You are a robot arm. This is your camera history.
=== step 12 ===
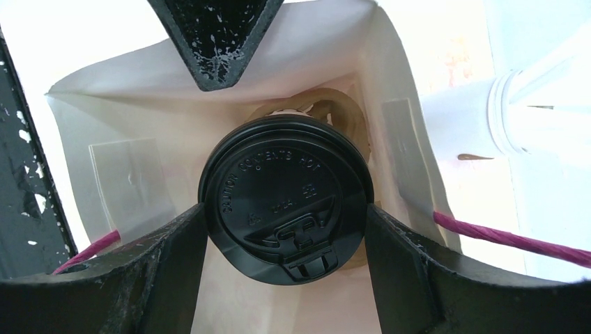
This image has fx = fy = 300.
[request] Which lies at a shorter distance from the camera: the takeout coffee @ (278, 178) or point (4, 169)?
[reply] Pretty sure it's the takeout coffee @ (278, 178).
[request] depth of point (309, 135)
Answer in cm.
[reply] It's about 13.6 cm away.
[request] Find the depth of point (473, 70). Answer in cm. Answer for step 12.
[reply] That's 54.5 cm.
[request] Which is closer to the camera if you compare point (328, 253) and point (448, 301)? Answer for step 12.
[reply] Point (448, 301) is in front.
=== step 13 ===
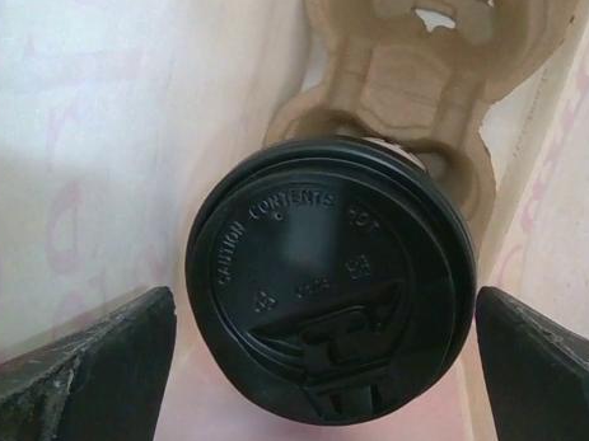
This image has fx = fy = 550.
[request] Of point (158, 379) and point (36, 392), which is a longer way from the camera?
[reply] Point (158, 379) is further.
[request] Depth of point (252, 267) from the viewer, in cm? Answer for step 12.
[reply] I'd estimate 14.8 cm.
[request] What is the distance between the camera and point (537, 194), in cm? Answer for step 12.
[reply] I'd estimate 59.3 cm.
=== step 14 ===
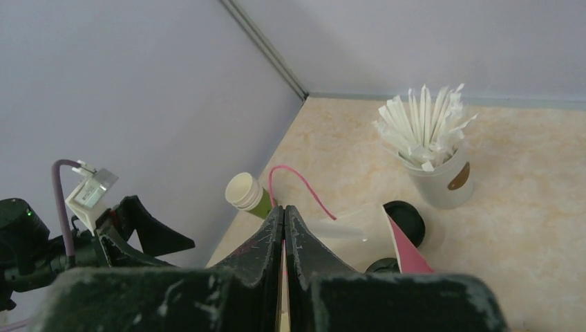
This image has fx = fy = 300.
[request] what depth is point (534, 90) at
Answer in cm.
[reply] Maybe 60.4 cm.
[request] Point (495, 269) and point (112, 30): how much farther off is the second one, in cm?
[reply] Just about 18.1 cm.
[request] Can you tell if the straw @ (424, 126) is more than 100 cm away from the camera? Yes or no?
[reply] no
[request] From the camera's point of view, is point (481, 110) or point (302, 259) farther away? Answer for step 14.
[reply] Point (481, 110) is farther.
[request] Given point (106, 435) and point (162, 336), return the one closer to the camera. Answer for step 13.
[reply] Point (106, 435), I think.
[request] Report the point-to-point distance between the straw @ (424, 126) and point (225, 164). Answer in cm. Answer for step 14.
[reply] Roughly 62.4 cm in a straight line.
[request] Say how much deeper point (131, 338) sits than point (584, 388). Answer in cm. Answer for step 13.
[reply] 3.5 cm farther.
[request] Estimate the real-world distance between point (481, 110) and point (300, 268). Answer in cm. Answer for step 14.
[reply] I get 73.5 cm.
